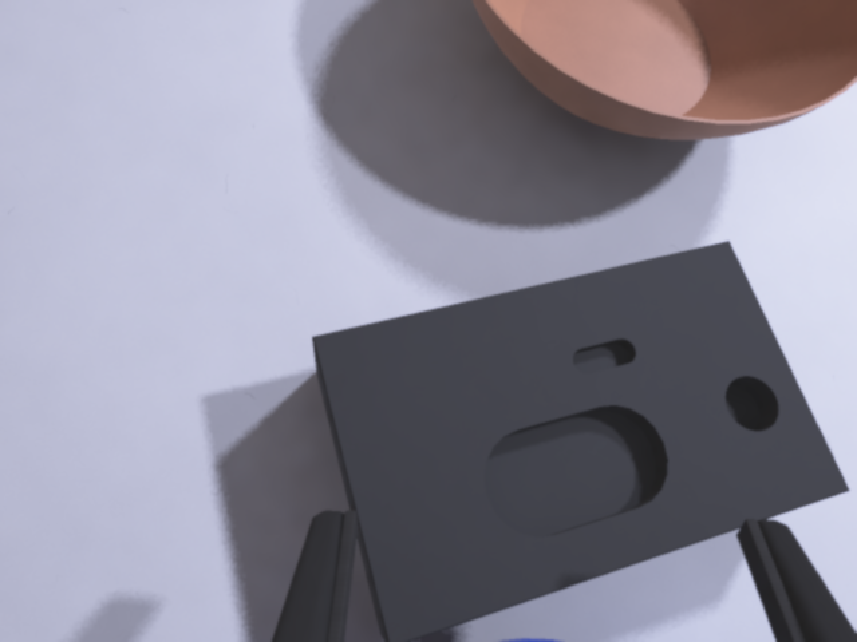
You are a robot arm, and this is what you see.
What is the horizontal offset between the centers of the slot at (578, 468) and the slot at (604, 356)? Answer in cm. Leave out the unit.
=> 3
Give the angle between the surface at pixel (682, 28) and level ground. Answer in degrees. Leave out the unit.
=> 0
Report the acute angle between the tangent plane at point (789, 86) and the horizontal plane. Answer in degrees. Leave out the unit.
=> 53
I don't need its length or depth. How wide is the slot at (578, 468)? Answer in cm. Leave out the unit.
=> 3
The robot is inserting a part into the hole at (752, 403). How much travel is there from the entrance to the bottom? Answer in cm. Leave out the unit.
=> 1
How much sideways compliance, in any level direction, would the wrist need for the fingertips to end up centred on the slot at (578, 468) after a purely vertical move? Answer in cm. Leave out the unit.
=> 2
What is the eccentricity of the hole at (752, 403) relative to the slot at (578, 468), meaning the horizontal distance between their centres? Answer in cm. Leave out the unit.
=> 5
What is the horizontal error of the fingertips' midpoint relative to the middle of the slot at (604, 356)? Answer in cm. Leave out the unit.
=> 5
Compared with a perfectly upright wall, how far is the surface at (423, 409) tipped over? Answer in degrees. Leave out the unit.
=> 90
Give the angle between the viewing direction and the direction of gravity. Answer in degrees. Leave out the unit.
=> 22
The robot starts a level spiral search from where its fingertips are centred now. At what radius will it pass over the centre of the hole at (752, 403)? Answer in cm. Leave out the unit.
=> 7
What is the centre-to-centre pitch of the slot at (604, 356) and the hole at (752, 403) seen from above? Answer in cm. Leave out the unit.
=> 4
